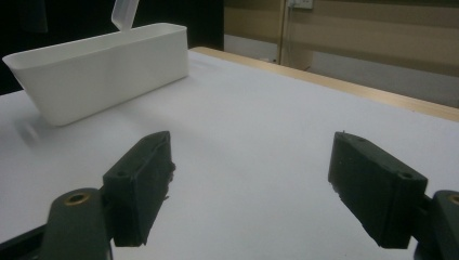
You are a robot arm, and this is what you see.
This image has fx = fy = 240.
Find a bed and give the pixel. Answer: Bed not visible
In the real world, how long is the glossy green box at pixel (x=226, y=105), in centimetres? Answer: Can't see any glossy green box
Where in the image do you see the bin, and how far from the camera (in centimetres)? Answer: (x=107, y=65), 36.1 cm
